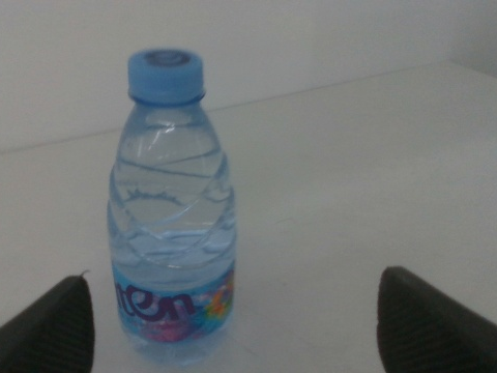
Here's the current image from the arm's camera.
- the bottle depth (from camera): 20.0 centimeters
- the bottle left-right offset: left 2.5 centimeters
